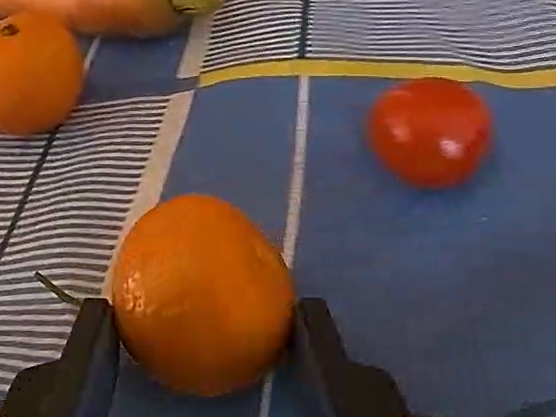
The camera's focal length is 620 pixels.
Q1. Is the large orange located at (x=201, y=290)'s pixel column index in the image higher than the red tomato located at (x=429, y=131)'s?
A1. no

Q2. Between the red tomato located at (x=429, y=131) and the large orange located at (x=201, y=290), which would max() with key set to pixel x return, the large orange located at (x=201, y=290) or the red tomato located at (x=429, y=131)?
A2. the red tomato

